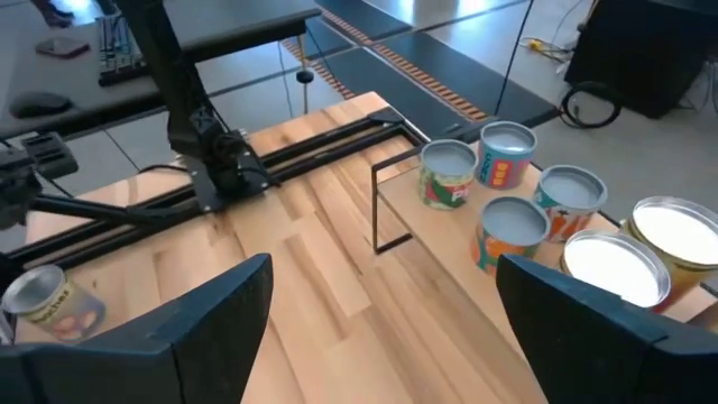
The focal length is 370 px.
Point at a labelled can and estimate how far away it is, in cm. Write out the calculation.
Location: (43, 297)
Opposite edges: (41, 327), (68, 279)
Apparent size = √((68 − 41)² + (327 − 279)²) = 55 px
Real size ≈ 6.7 cm
Distance from the camera = focal length × real size / apparent size = 370 × 6.7 / 55 = 45.1 cm
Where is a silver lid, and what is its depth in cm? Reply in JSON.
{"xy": [609, 259], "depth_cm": 26.6}
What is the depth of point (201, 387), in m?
0.068
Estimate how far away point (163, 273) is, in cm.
58.5
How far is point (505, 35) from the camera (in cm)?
300.7
